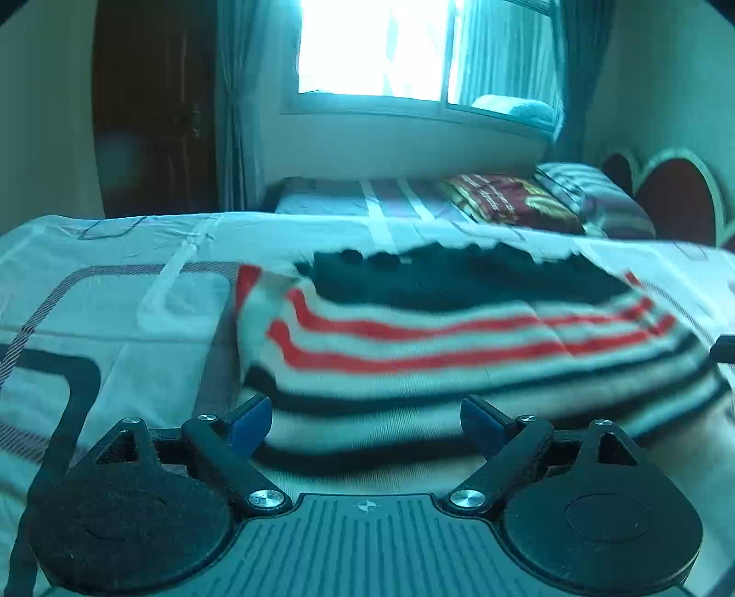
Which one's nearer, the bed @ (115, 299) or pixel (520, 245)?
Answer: The bed @ (115, 299) sits closer.
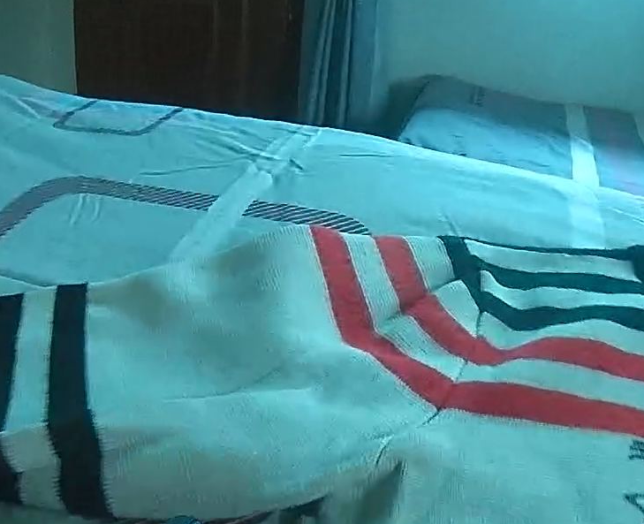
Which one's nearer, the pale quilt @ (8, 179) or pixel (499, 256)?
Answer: Pixel (499, 256) sits closer.
